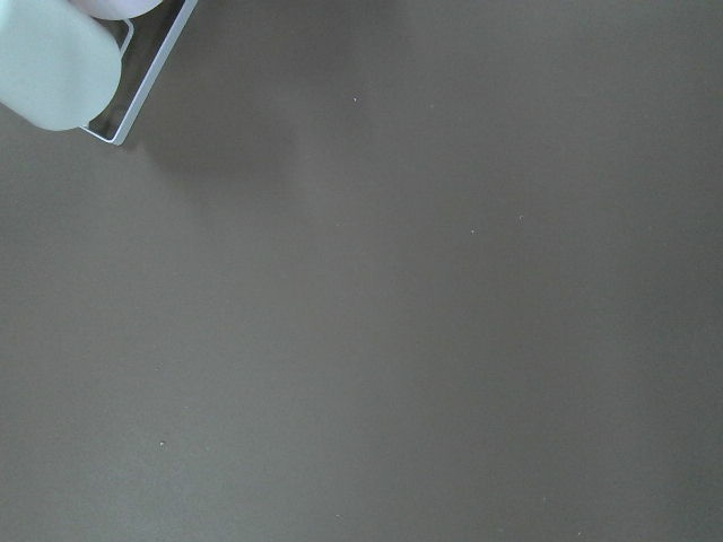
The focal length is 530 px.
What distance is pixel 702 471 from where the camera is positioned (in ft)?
1.431

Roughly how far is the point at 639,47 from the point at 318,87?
249mm

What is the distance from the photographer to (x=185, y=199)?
415 mm

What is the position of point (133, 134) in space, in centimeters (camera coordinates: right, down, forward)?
(-17.8, -10.9, 41.0)

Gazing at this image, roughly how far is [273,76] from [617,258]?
1.002 feet

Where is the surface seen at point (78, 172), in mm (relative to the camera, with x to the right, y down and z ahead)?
(-223, -80, 413)

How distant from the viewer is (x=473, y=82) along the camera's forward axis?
0.405 m

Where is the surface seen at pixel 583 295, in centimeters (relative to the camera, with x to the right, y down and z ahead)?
(17.8, 1.7, 42.2)

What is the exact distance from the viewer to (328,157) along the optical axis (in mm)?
411

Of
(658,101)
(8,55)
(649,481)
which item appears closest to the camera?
(8,55)

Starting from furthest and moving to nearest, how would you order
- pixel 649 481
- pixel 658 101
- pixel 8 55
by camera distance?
1. pixel 649 481
2. pixel 658 101
3. pixel 8 55

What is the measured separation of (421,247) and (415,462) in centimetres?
17.8

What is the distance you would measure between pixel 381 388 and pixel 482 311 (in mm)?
104

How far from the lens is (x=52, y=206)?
0.416 metres

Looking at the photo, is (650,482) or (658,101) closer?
(658,101)

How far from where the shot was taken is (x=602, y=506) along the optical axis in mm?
440

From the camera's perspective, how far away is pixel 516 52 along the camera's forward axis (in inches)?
15.85

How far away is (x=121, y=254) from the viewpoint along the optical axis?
1.376 feet

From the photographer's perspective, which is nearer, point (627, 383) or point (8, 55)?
point (8, 55)

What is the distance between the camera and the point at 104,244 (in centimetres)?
41.9

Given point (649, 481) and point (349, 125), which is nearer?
point (349, 125)

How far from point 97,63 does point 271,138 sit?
0.440 feet

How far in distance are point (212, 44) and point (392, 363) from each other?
0.286 metres
